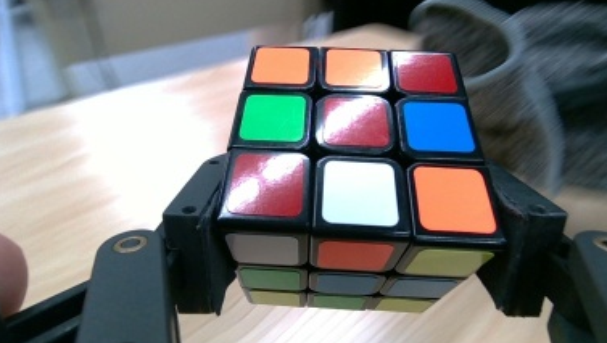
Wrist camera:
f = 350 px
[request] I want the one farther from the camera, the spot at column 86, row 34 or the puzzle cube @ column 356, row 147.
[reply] The spot at column 86, row 34.
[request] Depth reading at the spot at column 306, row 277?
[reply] 8.7 centimetres.
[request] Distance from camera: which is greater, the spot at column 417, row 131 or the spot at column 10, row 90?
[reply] The spot at column 10, row 90.
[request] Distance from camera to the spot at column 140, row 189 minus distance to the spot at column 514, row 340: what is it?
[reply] 9.5 centimetres.
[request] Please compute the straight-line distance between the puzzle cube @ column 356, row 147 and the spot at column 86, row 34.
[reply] 156.0 centimetres.
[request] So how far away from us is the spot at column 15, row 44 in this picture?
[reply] 139.8 centimetres.
